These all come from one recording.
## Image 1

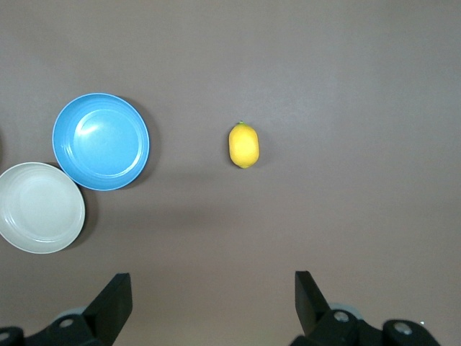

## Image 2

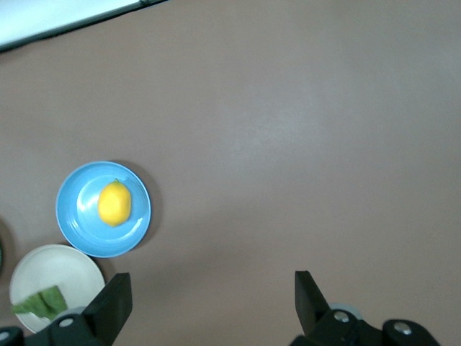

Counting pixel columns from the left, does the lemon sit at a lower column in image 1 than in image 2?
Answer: no
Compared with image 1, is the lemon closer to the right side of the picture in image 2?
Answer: no
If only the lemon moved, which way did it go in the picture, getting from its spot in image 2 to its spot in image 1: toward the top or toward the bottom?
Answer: toward the top
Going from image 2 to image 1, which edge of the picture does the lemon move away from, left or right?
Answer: left
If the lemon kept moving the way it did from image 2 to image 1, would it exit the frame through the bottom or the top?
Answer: the top
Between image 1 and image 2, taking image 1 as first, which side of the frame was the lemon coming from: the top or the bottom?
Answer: the top
